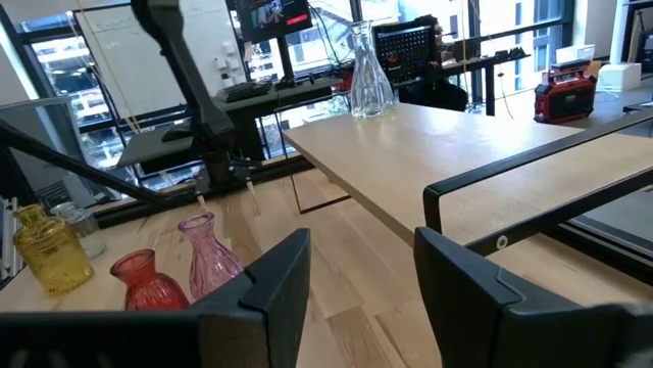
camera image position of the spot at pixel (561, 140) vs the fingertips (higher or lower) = higher
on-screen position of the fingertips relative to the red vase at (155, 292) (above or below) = above
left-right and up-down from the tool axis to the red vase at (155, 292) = 0.17 m to the left, then 0.14 m down
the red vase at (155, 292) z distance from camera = 0.30 m
